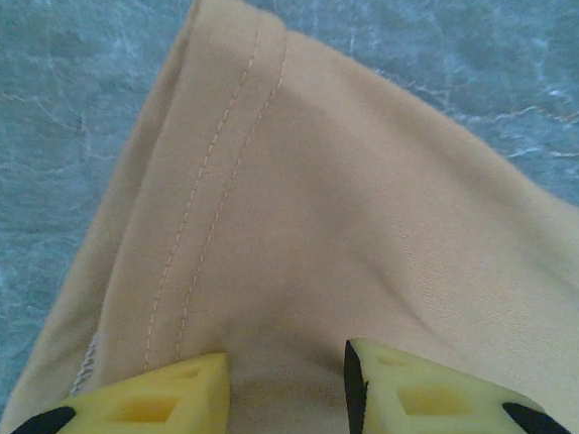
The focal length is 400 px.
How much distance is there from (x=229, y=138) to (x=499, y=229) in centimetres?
6.8

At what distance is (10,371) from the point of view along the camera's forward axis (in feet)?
0.32

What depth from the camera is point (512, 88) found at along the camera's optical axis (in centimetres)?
10.2

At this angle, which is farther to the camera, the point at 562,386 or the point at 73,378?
the point at 562,386

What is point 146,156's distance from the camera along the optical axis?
0.294 feet

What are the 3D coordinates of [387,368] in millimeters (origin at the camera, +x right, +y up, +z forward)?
(17, -27, 71)

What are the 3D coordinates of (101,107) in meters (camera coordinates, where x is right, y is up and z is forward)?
(-0.043, 0.025, 0.088)

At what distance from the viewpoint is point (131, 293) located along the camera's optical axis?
0.08 meters

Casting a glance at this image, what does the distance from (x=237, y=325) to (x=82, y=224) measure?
0.145 ft

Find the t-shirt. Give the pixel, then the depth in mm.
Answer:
(266,173), 84 mm

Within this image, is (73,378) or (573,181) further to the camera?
(573,181)

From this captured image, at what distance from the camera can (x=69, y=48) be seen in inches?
3.35

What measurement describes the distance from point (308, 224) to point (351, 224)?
0.01 m

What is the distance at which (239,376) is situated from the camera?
9.1 cm

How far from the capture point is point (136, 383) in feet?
0.22

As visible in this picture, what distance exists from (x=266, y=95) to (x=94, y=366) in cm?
6.8

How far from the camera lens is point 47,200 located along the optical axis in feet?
0.30
